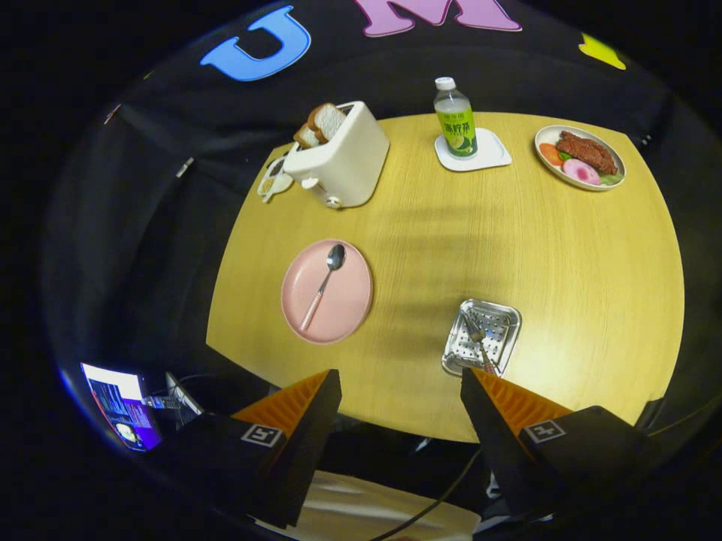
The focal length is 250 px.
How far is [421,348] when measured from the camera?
345 millimetres

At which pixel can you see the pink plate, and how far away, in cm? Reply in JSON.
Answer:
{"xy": [347, 300], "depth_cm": 43.2}

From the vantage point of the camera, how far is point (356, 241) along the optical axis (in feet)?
1.546

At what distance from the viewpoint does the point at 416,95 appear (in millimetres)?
486

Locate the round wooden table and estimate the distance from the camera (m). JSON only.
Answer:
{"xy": [555, 248], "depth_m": 0.284}

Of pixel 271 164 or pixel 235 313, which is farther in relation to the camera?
pixel 271 164

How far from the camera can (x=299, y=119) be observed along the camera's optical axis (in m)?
0.665

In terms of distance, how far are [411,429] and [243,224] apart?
75.5cm

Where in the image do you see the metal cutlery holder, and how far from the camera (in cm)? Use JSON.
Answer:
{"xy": [499, 319], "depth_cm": 29.0}

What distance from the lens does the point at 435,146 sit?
0.444m

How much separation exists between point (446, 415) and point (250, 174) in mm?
1232

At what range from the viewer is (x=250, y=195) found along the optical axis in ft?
2.500

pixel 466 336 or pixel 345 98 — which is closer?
pixel 466 336

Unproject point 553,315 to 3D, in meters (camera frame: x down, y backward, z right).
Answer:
(0.071, -0.259, 0.264)

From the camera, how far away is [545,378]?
23.5 cm

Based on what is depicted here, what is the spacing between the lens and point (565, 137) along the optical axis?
28.1 cm

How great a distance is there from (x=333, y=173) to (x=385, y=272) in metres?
0.213

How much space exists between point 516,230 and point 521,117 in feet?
1.215

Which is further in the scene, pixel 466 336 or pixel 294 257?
pixel 294 257

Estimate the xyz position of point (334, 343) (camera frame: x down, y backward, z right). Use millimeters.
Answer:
(148, -421, -51)
